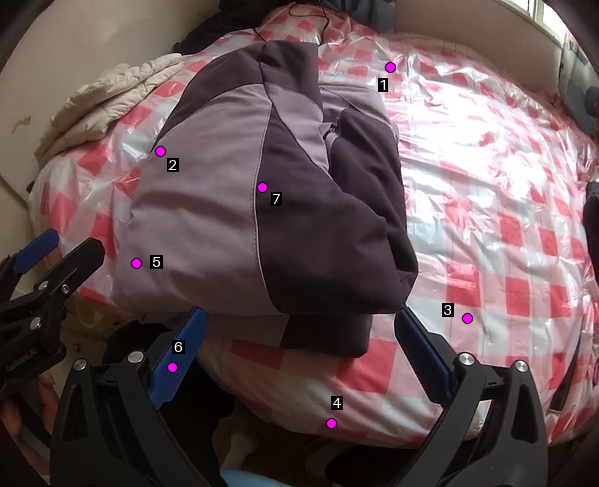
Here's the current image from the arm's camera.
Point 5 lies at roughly 18.4 cm from the camera.
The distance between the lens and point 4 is 22.5 cm.
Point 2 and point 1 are 72.6 cm apart.
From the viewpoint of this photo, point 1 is 54.8 cm away.
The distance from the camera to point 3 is 24.6 cm.
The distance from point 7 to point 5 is 14.3 cm.
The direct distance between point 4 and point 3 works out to 23.0 cm.
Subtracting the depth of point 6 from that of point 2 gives 16.3 cm.
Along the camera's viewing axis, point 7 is 16.6 cm out.
